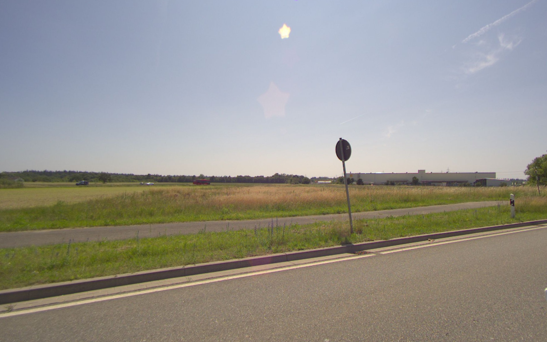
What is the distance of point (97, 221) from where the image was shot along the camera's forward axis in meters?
9.86

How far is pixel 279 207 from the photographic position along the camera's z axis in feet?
49.4

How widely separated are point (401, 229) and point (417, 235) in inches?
18.3

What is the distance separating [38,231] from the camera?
319 inches

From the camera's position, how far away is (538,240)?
7.42 m

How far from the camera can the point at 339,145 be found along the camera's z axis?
8058 mm

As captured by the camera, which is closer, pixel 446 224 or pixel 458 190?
pixel 446 224

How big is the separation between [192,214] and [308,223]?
486cm

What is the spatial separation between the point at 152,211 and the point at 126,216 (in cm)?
131

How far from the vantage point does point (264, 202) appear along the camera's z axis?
49.1 feet

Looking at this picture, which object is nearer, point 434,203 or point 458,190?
point 434,203

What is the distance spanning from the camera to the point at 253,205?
15.1m

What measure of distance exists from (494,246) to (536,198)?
12.4 metres

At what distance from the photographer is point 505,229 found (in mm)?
9133

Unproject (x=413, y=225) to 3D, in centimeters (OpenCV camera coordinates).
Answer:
(439, 164, 894)

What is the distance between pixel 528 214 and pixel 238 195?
13.1 m

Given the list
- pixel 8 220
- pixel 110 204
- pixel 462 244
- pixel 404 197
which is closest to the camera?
pixel 462 244

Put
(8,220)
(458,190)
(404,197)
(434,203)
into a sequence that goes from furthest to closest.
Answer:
(458,190) > (404,197) > (434,203) > (8,220)

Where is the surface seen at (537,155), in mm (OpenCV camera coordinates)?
(35908, -2053, 38770)

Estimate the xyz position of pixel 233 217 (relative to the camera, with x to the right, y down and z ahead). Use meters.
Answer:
(-1.62, 1.83, 11.83)

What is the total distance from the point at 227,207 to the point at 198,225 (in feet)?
15.3

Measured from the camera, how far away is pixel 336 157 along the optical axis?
807 cm

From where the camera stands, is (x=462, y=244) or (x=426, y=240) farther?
(x=426, y=240)
